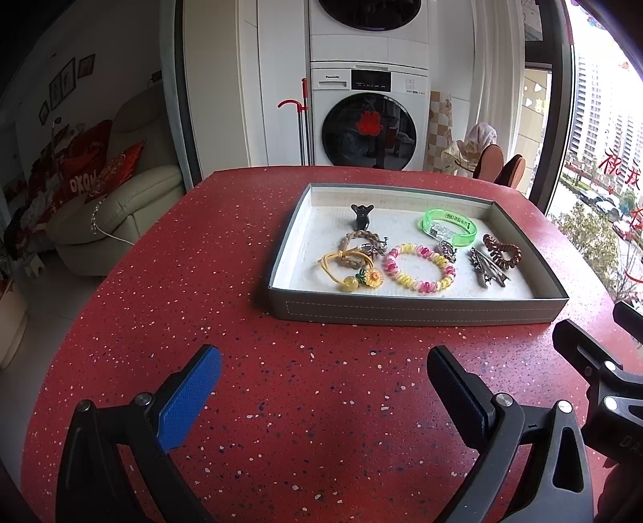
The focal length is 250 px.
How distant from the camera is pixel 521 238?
0.25 metres

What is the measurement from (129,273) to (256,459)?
0.938 feet

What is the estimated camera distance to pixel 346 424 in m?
0.14

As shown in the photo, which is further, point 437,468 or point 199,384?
point 437,468

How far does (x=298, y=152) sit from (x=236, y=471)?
1.38 m

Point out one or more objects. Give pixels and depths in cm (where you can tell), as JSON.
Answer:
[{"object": "grey tray", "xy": [418, 312], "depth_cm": 17.8}, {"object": "sunflower", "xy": [373, 277], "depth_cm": 22.2}, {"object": "pink-and-yellow spiral band", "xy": [420, 268]}, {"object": "cream sofa", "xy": [120, 209], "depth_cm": 68.7}, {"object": "brown coil tie", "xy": [502, 250]}, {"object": "braided tan tie", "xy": [359, 241]}]

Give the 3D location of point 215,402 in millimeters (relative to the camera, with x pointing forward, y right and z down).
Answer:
(147, -77, 90)

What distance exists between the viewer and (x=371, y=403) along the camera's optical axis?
0.15 m

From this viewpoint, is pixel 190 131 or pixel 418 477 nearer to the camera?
pixel 418 477

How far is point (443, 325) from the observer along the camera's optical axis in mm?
188

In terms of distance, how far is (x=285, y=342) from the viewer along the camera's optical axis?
187 mm

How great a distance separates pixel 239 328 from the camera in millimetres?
197

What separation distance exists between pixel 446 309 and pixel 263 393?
148mm

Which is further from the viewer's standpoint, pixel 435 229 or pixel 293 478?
pixel 435 229

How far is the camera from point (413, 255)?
258 mm

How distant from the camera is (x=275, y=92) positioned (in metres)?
1.00

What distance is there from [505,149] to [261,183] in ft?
3.80

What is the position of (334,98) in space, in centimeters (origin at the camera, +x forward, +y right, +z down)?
(100.1, 5.1, -87.3)
